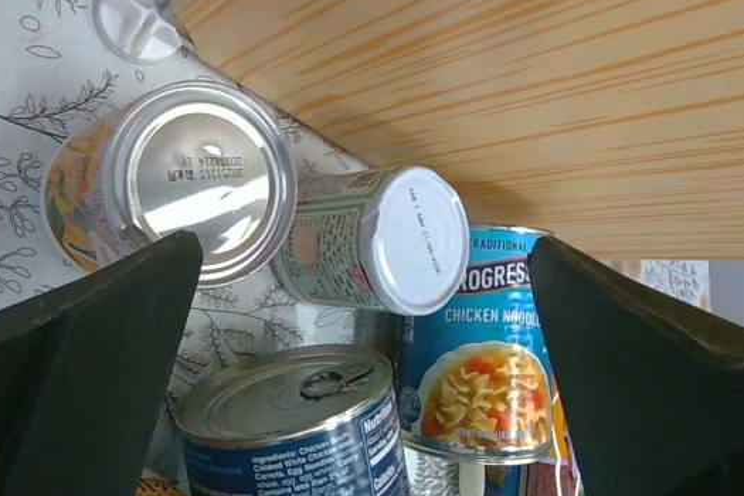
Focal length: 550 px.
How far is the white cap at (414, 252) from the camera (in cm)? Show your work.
Real size ≈ 6.3 cm
Opposite edges: (414, 167), (414, 315)
Apparent size = 315 - 167 = 148 px
Depth = focal length * real size / apparent size = 550 * 6.3 / 148 = 23.4 cm
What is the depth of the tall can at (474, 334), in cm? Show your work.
Real size ≈ 10.9 cm
Opposite edges: (474, 226), (474, 461)
Apparent size = 461 - 226 = 235 px
Depth = focal length * real size / apparent size = 550 * 10.9 / 235 = 25.5 cm
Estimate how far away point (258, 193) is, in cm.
18.0
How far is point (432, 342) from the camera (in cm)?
27.0
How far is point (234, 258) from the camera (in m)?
0.172
